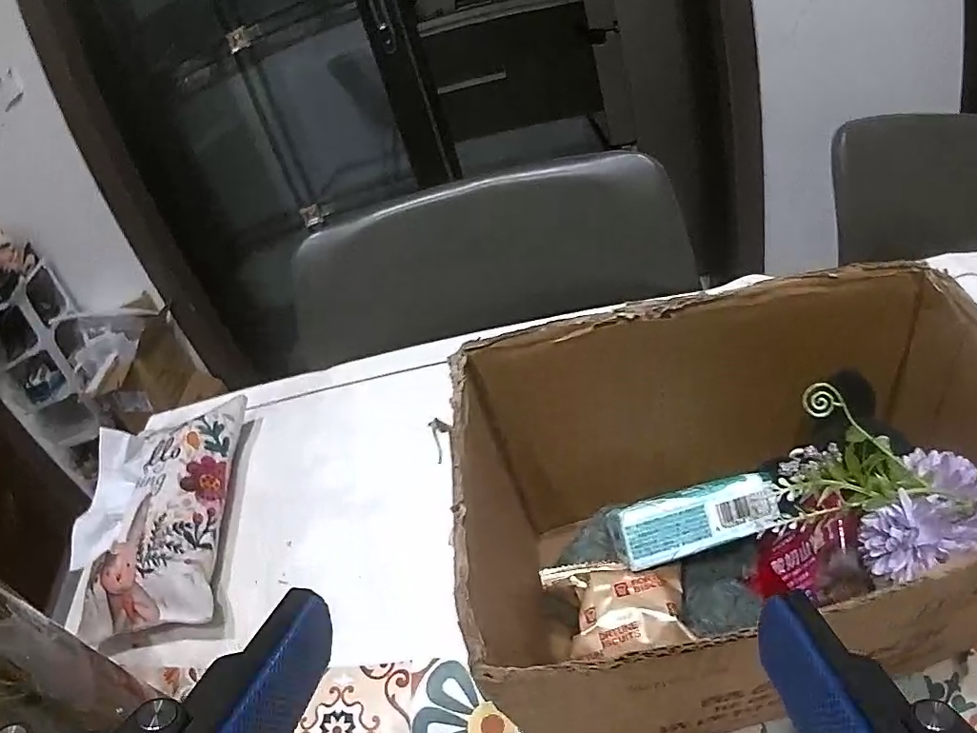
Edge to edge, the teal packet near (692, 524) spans 3 centimetres.
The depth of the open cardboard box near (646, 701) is 18 centimetres.
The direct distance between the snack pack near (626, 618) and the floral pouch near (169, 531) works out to 33 centimetres.
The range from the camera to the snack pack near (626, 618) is 24 centimetres.
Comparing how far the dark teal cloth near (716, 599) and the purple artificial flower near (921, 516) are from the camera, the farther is the dark teal cloth.
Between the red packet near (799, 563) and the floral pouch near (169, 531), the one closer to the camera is the red packet.
